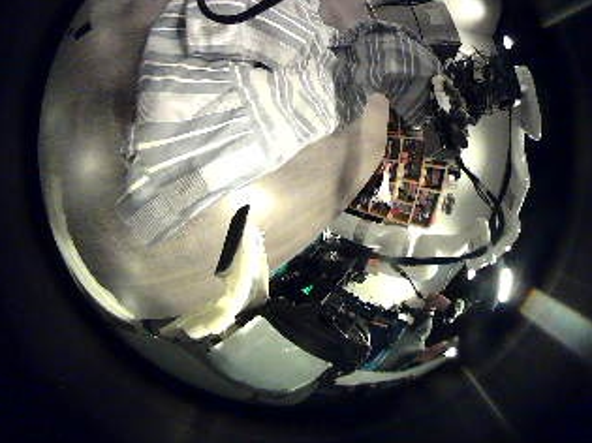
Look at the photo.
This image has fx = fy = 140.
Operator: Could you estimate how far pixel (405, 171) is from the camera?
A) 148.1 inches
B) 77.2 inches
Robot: B) 77.2 inches
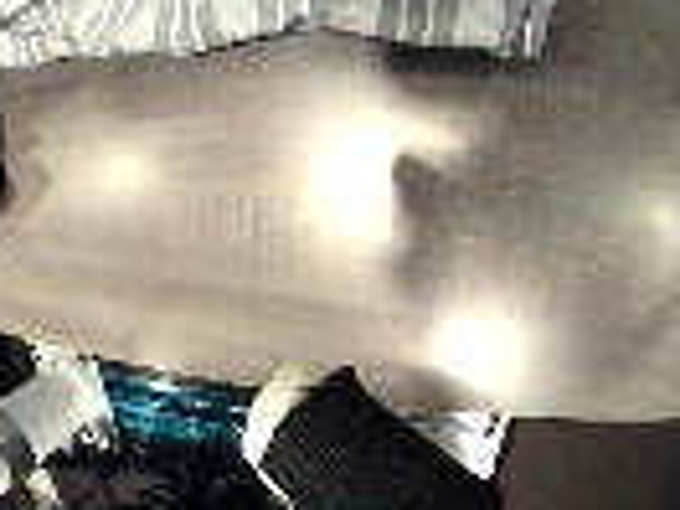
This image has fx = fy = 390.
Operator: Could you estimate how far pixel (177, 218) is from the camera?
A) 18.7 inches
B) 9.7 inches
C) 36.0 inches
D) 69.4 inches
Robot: B) 9.7 inches
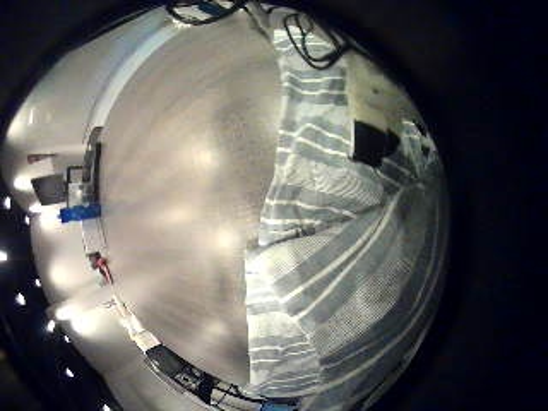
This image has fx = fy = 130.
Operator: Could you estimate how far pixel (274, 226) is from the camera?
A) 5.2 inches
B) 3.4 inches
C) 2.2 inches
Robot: B) 3.4 inches
